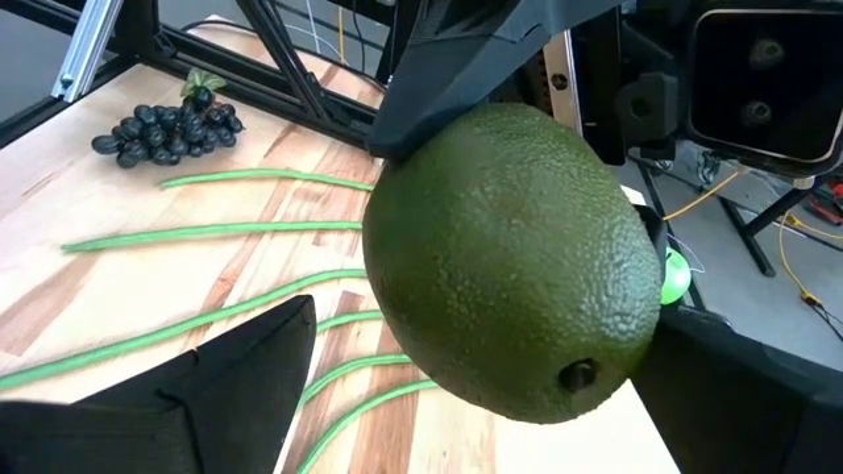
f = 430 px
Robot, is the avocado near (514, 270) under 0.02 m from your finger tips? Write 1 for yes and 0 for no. 0
